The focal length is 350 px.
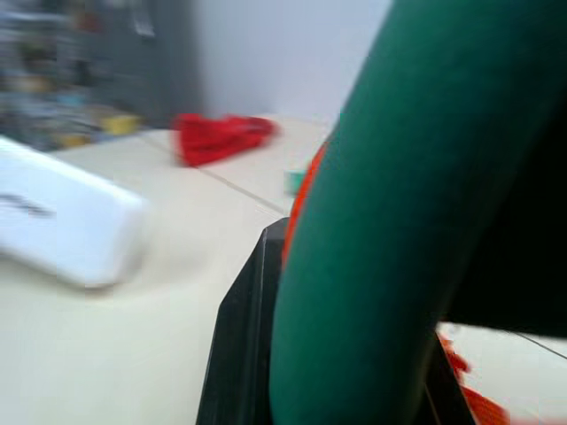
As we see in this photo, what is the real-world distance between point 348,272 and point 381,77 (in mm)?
27

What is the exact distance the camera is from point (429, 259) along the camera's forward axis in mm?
46

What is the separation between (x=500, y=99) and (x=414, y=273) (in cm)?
2.3

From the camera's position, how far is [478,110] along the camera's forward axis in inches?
1.58

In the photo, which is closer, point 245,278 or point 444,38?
point 444,38

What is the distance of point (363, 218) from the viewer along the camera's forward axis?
47 mm

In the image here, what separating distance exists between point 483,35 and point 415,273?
2.9cm

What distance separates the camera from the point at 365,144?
0.046m

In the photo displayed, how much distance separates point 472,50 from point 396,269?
0.091 ft

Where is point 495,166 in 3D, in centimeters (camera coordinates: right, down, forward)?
(2.7, -0.6, 4.3)

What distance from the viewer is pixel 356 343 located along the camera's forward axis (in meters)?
0.050

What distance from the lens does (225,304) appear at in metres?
0.066

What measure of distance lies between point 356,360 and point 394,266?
0.015 metres

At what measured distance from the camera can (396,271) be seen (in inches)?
1.85

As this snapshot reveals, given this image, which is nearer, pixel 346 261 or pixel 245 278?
pixel 346 261

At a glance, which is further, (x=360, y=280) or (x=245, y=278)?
(x=245, y=278)

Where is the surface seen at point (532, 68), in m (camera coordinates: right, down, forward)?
(0.028, -0.016, 0.038)

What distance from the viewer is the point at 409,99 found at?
0.043 metres

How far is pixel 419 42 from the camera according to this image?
42mm

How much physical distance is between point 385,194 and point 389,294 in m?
0.014

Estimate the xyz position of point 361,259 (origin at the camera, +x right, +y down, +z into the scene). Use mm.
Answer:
(11, 7, 48)
